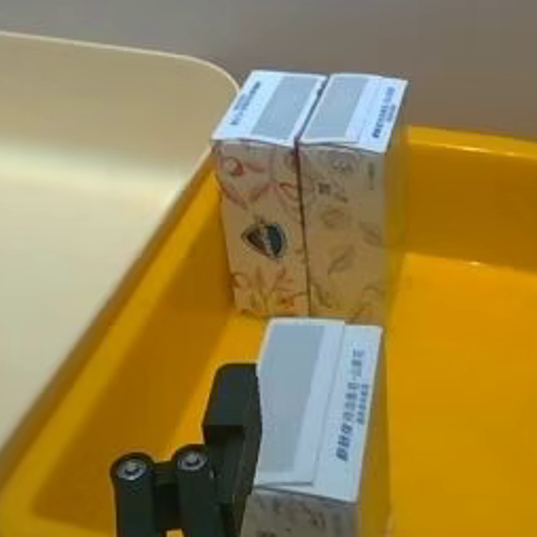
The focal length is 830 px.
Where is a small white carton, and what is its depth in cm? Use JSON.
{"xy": [258, 130], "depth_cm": 33.6}
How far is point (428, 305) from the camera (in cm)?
40.5
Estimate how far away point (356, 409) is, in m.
0.222
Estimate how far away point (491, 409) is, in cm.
35.7
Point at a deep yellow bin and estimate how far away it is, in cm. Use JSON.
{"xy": [508, 328], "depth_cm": 39.4}
